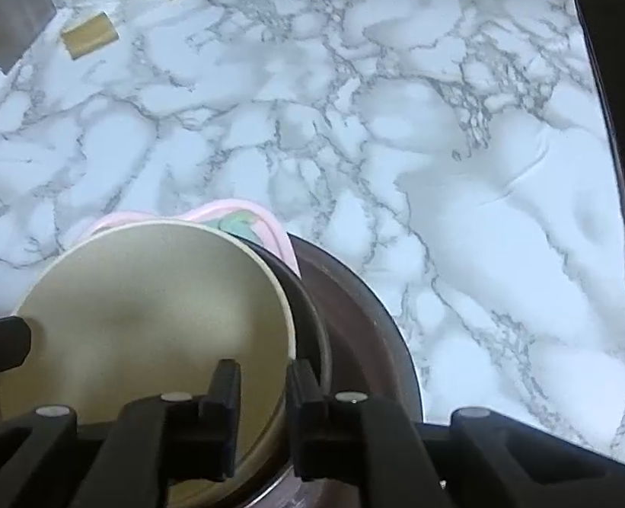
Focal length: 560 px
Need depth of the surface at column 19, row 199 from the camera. The estimated depth of the surface at column 19, row 199 from the camera is 35.6 centimeters.
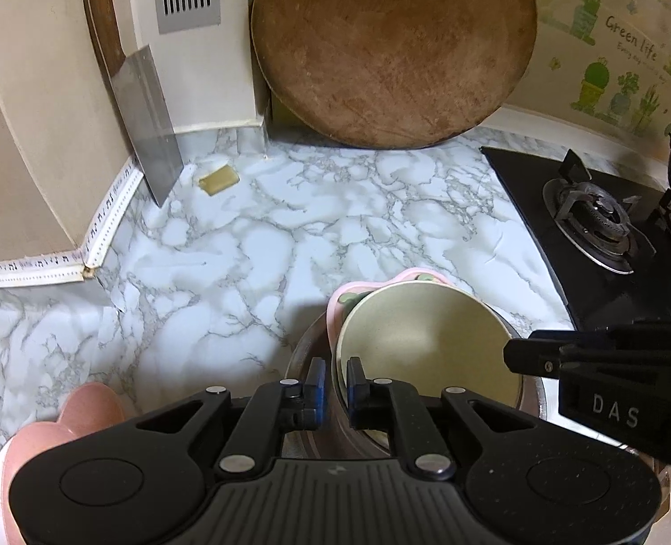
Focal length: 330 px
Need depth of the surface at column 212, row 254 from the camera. The estimated depth of the surface at column 212, row 254 from the camera is 34.4 centimeters.
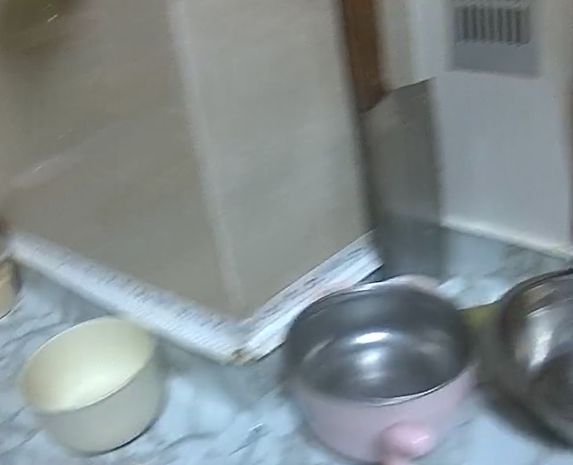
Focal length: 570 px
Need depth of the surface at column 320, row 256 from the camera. The estimated depth of the surface at column 320, row 256 from the camera is 45.4 centimeters.
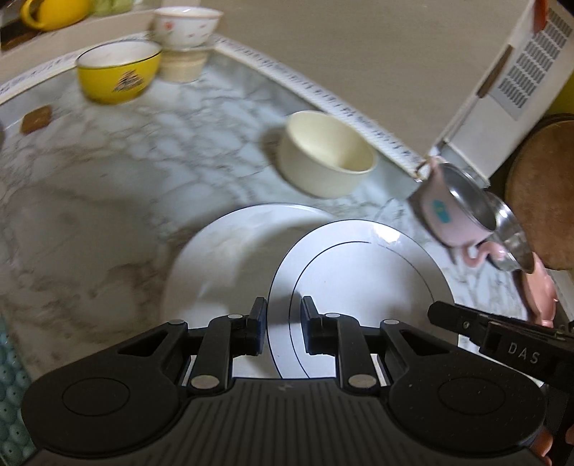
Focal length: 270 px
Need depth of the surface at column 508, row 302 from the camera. The estimated depth of the surface at column 508, row 302 from the camera is 34.3 centimeters.
